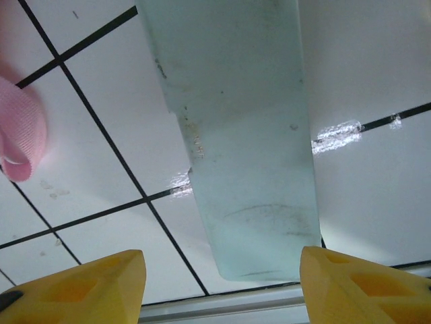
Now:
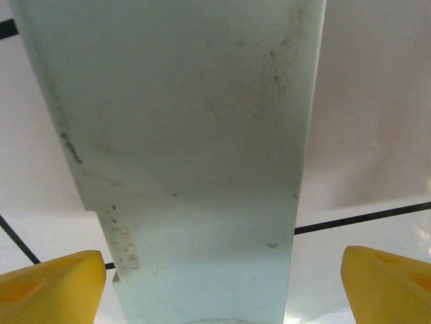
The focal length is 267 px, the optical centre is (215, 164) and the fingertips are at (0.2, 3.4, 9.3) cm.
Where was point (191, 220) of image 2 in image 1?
[234, 111]
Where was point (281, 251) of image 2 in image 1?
[301, 131]
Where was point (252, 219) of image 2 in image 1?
[274, 105]
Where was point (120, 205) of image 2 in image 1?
[189, 106]
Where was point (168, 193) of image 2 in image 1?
[217, 91]
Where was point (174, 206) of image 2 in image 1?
[222, 101]
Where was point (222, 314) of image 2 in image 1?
[267, 200]
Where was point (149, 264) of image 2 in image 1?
[211, 154]
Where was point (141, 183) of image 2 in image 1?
[201, 86]
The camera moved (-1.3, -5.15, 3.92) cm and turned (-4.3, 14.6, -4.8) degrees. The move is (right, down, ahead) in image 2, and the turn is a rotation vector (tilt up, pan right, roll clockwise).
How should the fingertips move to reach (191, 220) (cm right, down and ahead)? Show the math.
In image 1: (234, 111)
Lens distortion: small
Without the rotation = (234, 111) rotated by (4.3, -14.6, 4.8) degrees = (171, 88)
Shift in y = 88 − 220 = -132 px
Pixels from centre = 88 − 164 = -76 px
Depth = (focal length × move down − pixels from centre × move ahead) ÷ shift = (267 × (-5.15) − (-76) × 3.92) ÷ (-132) = (-1375.05 − (-297.92)) ÷ (-132) = -1077.13 ÷ (-132) = 8.2 cm
Right of the camera = (x − centre x) × depth ÷ focal length = (191 − 215) × 8.2 ÷ 267 = -0.7 cm
Down from the camera = (y − centre y) × depth ÷ focal length = (220 − 164) × 8.2 ÷ 267 = 1.7 cm
From the fingertips = (right, down, depth) − fingertips = (-0.7, 1.7, 8.2) − (0.2, 3.4, 9.3) = (-0.9, -1.7, -1.1) cm
Would closing now pinch that exact spot? no
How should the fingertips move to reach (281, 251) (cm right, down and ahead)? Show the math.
In image 1: (301, 131)
Lens distortion: small
Without the rotation = (301, 131) rotated by (4.3, -14.6, 4.8) degrees = (234, 117)
Shift in y = 117 − 251 = -134 px
Pixels from centre = 117 − 164 = -47 px
Depth = (focal length × move down − pixels from centre × move ahead) ÷ shift = (267 × (-5.15) − (-47) × 3.92) ÷ (-134) = (-1375.05 − (-184.24)) ÷ (-134) = -1190.81 ÷ (-134) = 8.9 cm
Right of the camera = (x − centre x) × depth ÷ focal length = (281 − 215) × 8.9 ÷ 267 = 2.2 cm
Down from the camera = (y − centre y) × depth ÷ focal length = (251 − 164) × 8.9 ÷ 267 = 2.9 cm
From the fingertips = (right, down, depth) − fingertips = (2.2, 2.9, 8.9) − (0.2, 3.4, 9.3) = (2.0, -0.5, -0.4) cm
Would closing now pinch that exact spot? maybe
